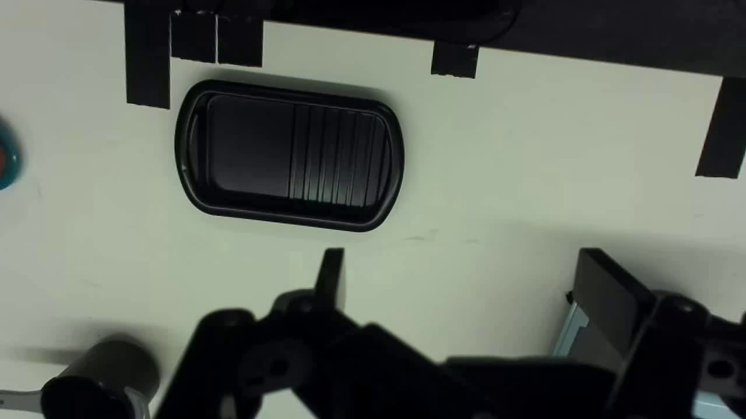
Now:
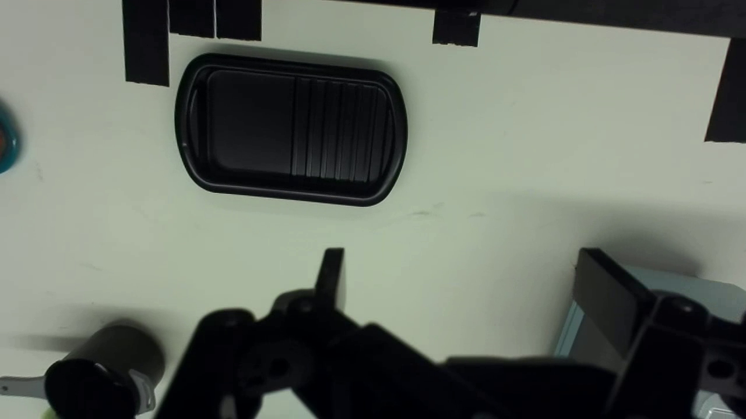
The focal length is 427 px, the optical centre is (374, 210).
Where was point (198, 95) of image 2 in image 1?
[198, 120]
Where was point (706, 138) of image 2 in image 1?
[697, 173]
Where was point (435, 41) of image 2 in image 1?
[433, 71]
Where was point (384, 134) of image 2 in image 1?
[381, 161]
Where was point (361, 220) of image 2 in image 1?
[357, 244]
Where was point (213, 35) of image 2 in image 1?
[214, 60]
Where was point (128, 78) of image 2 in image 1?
[129, 99]
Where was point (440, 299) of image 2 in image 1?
[433, 322]
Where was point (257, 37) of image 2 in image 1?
[258, 63]
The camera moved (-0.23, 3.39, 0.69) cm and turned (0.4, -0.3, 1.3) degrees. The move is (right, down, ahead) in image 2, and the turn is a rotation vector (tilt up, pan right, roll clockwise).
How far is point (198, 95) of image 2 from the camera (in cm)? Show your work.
Match in image 1: (198, 120)
Lens distortion: small
Corrected for the turn = (198, 120) rotated by (-0.4, 0.3, -1.3) degrees = (199, 127)
Shift in y = 127 - 95 = 32 px
Pixels from centre = 127 - 210 = -83 px
Depth = (focal length * move down - pixels from centre * move ahead) / shift = (427 * 3.39 - (-83) * 0.69) / 32 = (1447.53 - (-57.27)) / 32 = 1504.8 / 32 = 47.0 cm
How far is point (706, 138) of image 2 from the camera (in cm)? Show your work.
Match in image 1: (697, 173)
Lens distortion: small
Corrected for the turn = (697, 173) rotated by (-0.4, 0.3, -1.3) degrees = (699, 168)
Shift in y = 168 - 138 = 30 px
Pixels from centre = 168 - 210 = -42 px
Depth = (focal length * move down - pixels from centre * move ahead) / shift = (427 * 3.39 - (-42) * 0.69) / 30 = (1447.53 - (-28.98)) / 30 = 1476.51 / 30 = 49.2 cm
